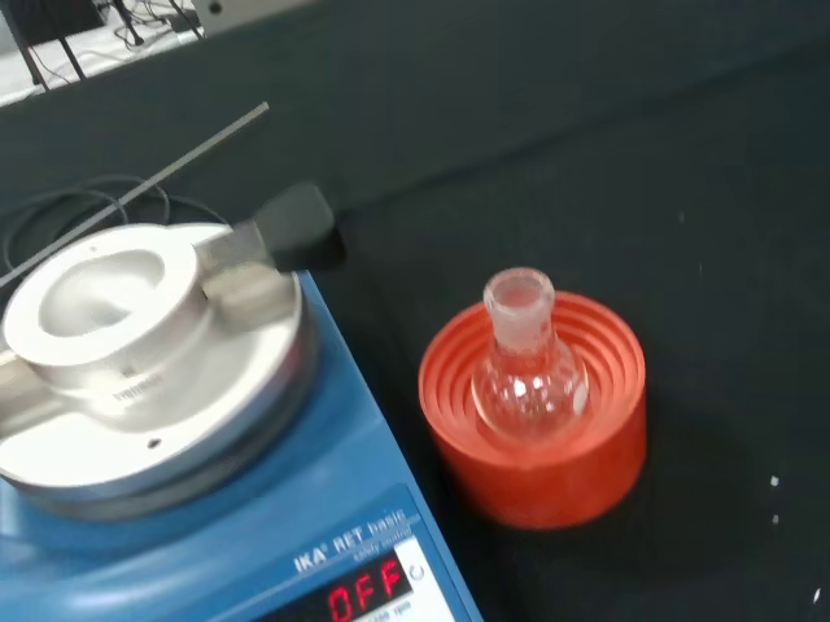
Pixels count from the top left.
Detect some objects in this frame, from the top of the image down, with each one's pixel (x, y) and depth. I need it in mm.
- black cable: [25, 214], 592 mm
- thin metal rod: [35, 259], 546 mm
- silver metal heating block: [143, 367], 296 mm
- glass round-bottom flask: [529, 384], 316 mm
- red flask stand: [573, 476], 305 mm
- blue hotplate stirrer: [322, 517], 290 mm

